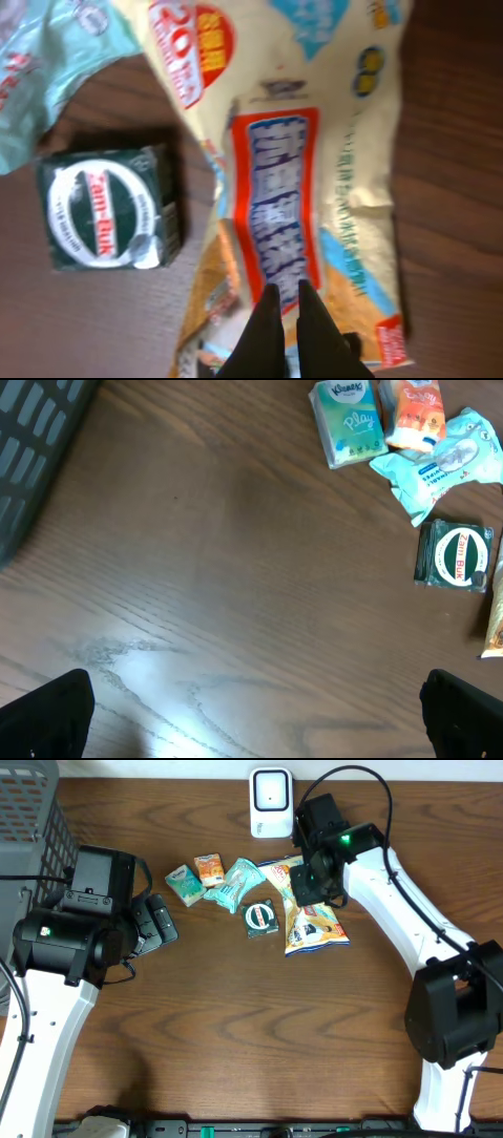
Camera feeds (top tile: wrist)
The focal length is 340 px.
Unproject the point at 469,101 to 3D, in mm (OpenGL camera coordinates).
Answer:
(115, 46, -168)

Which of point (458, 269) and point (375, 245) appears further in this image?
point (458, 269)

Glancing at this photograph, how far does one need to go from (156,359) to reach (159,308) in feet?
0.11

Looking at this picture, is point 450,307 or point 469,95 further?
point 450,307

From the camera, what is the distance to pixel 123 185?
0.17m

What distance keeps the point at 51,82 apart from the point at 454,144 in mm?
207

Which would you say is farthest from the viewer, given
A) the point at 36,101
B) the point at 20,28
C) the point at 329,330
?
the point at 36,101

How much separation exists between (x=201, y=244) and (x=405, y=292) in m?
0.12

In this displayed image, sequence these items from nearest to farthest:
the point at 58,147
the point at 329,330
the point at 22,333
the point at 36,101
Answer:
the point at 329,330 < the point at 36,101 < the point at 58,147 < the point at 22,333

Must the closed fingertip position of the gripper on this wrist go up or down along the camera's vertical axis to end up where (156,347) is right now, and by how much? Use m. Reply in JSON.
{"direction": "down", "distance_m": 0.063}

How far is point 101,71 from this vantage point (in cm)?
18.8

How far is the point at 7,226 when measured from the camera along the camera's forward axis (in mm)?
211

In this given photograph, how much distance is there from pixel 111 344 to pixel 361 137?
0.19 meters

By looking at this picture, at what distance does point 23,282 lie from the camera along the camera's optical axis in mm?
217

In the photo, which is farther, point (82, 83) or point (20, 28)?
point (82, 83)

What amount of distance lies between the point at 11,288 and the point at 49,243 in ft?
0.21

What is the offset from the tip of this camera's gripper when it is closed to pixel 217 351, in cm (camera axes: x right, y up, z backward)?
(-2.2, -3.4, -5.1)

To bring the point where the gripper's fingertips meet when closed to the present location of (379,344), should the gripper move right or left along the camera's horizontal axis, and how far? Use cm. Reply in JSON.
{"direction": "right", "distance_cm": 5.5}

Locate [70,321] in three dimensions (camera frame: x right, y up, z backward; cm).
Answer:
(-11.1, -8.2, -21.9)

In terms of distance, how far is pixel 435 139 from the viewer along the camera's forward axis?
0.570 ft

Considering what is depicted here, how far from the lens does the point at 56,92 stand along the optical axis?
18.0cm

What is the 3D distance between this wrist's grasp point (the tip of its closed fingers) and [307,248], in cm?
6.4

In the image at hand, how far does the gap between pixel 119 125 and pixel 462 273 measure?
0.21 m

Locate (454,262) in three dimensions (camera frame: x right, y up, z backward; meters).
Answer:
(0.116, -0.042, -0.184)

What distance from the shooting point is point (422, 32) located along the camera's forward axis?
0.17m

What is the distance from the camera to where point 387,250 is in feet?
0.55

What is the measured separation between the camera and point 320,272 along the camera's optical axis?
159 millimetres
